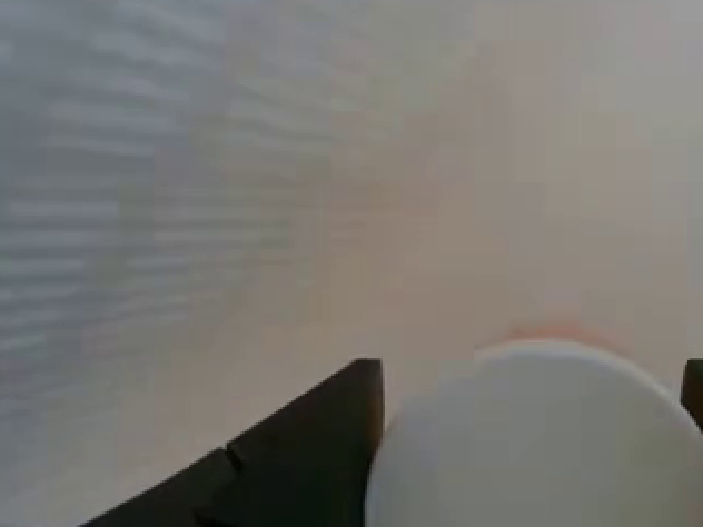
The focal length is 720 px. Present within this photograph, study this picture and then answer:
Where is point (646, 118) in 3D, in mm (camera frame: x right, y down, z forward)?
(70, -34, 164)

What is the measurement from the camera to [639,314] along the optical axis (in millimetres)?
167

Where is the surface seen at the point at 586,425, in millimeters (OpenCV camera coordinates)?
(27, 19, 81)

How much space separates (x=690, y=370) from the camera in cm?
9.7

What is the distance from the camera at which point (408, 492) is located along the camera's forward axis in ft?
0.281

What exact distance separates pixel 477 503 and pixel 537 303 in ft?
0.335

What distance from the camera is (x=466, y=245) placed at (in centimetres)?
18.2

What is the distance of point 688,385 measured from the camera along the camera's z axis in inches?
3.77

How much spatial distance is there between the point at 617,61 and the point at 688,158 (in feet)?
0.095

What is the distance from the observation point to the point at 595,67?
0.167m

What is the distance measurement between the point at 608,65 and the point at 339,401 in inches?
4.64

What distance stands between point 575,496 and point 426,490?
0.018m

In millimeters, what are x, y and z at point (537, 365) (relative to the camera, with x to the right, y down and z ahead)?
(22, 12, 83)

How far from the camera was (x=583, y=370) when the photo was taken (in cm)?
8.2

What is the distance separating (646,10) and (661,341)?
79 mm

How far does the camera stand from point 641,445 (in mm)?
80

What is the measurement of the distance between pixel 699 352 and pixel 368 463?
0.344 feet

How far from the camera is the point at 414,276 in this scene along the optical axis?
182mm
